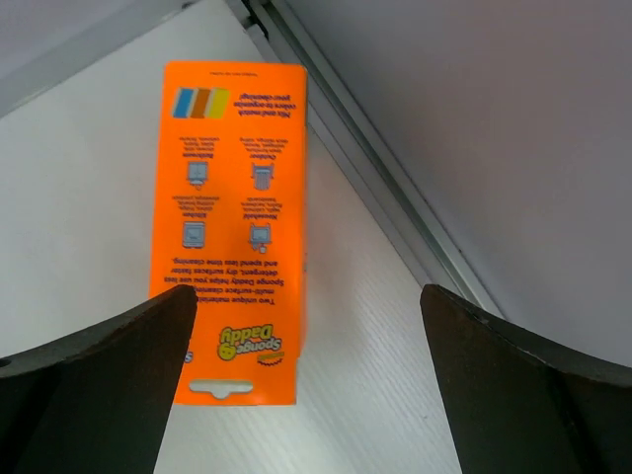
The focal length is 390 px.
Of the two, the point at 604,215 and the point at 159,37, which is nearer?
the point at 604,215

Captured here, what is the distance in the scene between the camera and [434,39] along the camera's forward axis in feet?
0.556

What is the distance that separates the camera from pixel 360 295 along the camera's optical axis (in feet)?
0.820

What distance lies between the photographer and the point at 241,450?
0.776 feet

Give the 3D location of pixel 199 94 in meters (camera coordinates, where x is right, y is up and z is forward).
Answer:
(-0.053, 0.067, 0.177)

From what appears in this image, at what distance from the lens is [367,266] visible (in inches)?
9.93

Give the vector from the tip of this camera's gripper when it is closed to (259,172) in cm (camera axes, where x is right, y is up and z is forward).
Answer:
(-2.2, 5.1, 2.6)

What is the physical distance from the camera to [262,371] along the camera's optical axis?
167 millimetres

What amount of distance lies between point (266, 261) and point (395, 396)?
137 mm

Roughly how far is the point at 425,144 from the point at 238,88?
11.3cm

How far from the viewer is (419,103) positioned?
21.1cm

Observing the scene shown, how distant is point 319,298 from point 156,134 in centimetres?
15.1

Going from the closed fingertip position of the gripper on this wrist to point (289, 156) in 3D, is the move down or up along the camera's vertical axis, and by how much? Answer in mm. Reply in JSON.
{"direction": "up", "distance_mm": 58}

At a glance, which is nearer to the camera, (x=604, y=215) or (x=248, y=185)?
(x=604, y=215)

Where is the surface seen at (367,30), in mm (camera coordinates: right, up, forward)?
(29, 118, 215)

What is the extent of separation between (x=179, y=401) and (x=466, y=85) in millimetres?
185

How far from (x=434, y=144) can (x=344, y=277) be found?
0.098 m

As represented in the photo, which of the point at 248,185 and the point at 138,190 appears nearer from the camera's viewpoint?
the point at 248,185

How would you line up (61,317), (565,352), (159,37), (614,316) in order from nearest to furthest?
(565,352), (614,316), (61,317), (159,37)

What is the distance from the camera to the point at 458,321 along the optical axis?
0.113 m

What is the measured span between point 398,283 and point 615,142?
149 mm

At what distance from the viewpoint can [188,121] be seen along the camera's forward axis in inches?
6.93

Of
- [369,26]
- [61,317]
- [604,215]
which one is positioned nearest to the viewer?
[604,215]

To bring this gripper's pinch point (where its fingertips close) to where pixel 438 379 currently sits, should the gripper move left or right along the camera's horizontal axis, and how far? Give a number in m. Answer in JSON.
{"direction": "right", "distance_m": 0.046}

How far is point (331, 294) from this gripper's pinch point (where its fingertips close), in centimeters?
10.2

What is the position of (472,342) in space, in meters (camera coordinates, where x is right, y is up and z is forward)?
(0.042, -0.027, 0.102)

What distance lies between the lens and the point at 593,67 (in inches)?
4.47
